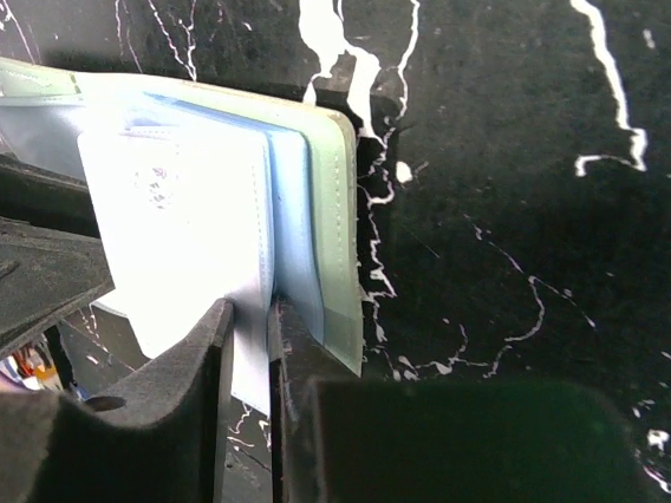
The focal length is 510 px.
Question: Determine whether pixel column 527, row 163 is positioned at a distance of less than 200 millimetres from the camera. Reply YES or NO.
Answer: YES

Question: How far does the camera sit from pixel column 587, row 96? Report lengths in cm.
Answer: 8.8 centimetres

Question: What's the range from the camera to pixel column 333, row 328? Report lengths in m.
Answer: 0.139 metres

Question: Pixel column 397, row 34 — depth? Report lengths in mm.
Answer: 101 millimetres

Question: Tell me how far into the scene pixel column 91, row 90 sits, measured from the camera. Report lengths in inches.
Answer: 6.1 inches

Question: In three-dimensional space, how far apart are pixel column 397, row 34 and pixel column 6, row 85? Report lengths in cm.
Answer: 16.4 centimetres

